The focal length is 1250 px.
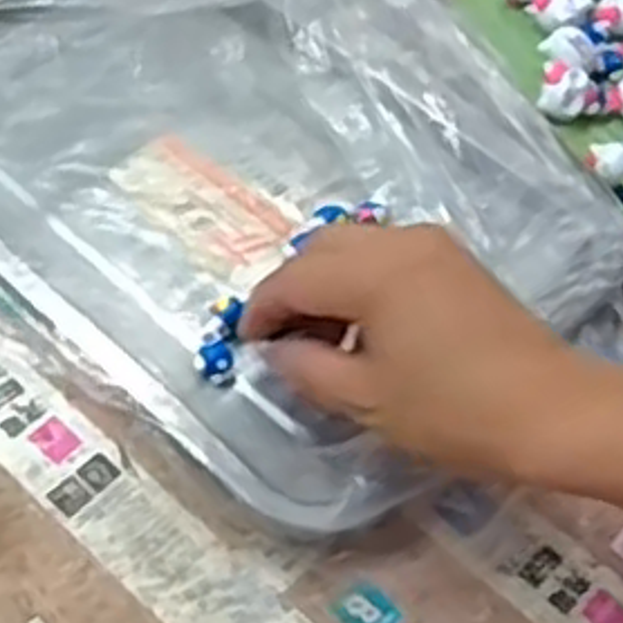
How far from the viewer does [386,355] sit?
419mm

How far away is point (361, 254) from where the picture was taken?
16.91 inches

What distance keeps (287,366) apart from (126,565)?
3.64 inches

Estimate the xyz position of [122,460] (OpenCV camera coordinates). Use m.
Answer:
(-0.072, 0.056, 0.470)

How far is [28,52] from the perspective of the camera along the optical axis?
22.25 inches

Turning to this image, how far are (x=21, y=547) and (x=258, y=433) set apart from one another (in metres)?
0.100

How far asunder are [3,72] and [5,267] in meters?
0.116

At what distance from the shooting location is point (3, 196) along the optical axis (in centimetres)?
52.8

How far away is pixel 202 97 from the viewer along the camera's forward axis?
1.923 feet

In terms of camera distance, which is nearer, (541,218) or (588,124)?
(541,218)

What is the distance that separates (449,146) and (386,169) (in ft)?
0.095

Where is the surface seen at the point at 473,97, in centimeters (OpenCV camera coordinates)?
(7.3, -9.7, 57.3)

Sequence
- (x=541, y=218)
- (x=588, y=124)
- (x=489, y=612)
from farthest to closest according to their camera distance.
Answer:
1. (x=588, y=124)
2. (x=541, y=218)
3. (x=489, y=612)

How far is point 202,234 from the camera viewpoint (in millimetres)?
541

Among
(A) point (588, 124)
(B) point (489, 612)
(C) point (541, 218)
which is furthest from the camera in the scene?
(A) point (588, 124)

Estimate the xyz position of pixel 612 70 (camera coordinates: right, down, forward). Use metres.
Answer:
(0.143, -0.115, 0.609)

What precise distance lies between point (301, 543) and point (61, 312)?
0.425 feet

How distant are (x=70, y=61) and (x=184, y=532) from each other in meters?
0.240

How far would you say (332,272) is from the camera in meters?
0.432

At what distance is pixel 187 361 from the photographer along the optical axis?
491mm

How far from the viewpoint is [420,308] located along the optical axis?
41.4cm

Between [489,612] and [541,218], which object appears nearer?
[489,612]
